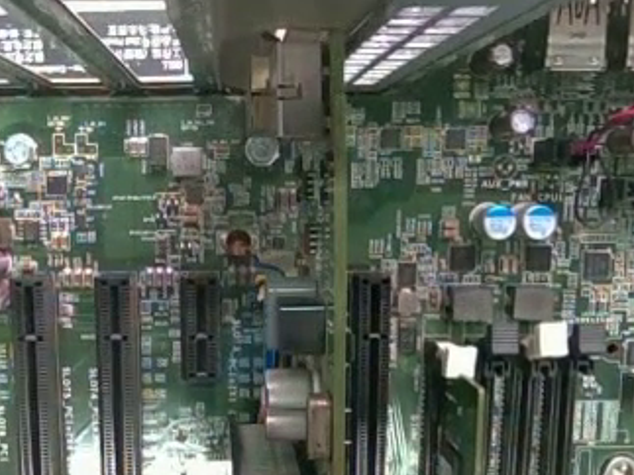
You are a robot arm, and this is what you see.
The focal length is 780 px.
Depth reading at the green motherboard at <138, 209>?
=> 18.6 centimeters
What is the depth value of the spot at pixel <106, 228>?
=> 18.5 centimeters
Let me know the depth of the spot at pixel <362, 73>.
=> 15.8 centimeters
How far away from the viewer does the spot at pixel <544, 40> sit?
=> 17.9 centimeters
